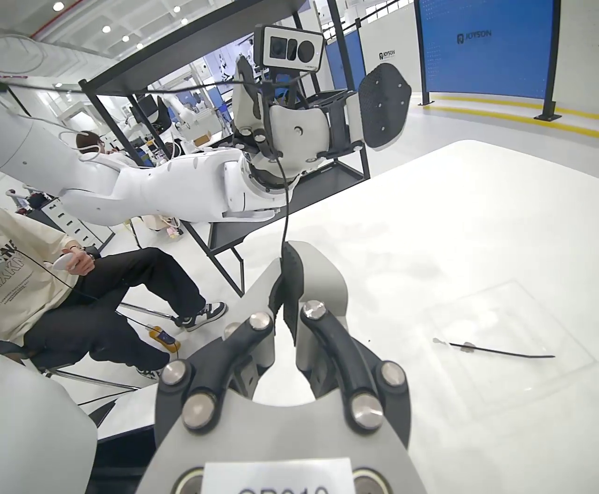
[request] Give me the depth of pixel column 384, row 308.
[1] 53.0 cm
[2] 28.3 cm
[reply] [2]
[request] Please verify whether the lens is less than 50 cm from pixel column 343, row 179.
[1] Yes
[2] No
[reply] [2]
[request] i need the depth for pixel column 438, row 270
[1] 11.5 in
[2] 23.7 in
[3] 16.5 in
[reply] [1]
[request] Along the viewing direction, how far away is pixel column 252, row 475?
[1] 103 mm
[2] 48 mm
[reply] [2]
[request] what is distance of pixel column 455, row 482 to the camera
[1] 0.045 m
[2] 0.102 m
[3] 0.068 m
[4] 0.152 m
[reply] [4]
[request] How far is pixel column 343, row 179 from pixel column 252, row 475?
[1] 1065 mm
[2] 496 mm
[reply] [1]
